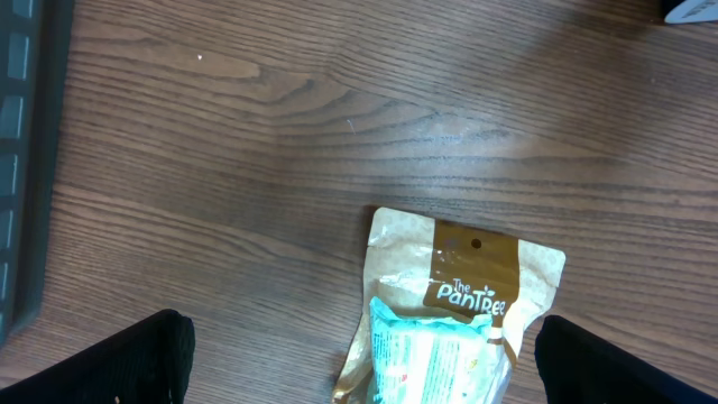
[INFO] depth gap the spot at (653, 302) vs the spot at (542, 358): 0.189 metres.
[INFO] depth reading for the spot at (204, 152): 0.271 metres.
[INFO] distance from the spot at (632, 63) to the spot at (653, 302): 0.182 metres.
[INFO] the spot at (632, 63) distance to camera: 0.256 metres.
[INFO] the spot at (165, 295) camera distance: 0.289 metres.
[INFO] the spot at (204, 152) / the spot at (542, 358) distance: 0.254 metres.
[INFO] the spot at (571, 271) observed depth: 0.280 metres.
